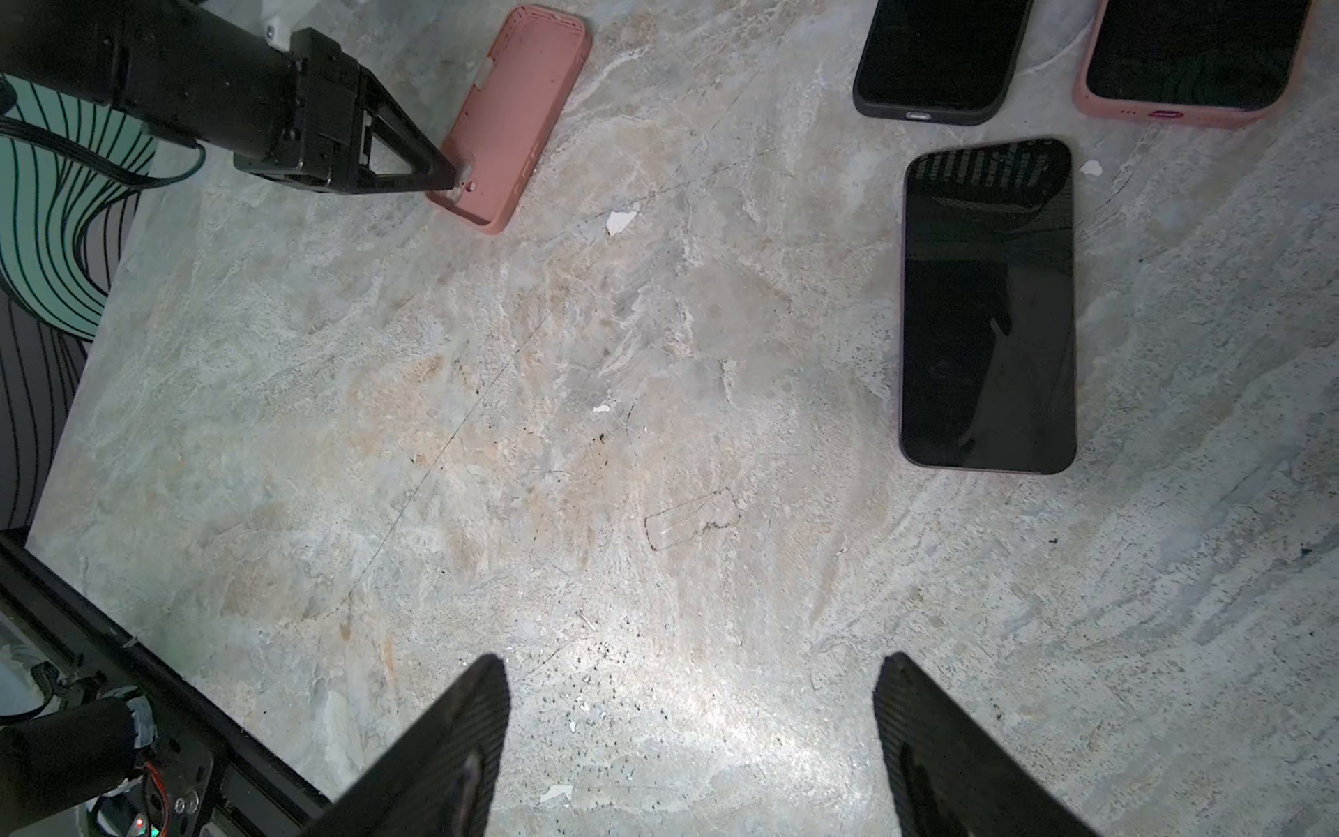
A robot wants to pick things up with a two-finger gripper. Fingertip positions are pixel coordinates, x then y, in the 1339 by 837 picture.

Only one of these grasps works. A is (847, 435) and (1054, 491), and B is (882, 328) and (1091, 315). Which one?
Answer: B

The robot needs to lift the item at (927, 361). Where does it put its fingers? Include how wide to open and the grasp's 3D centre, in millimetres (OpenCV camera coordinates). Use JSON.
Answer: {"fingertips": [[880, 310], [1094, 303]], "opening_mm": 90, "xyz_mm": [141, -47, 227]}

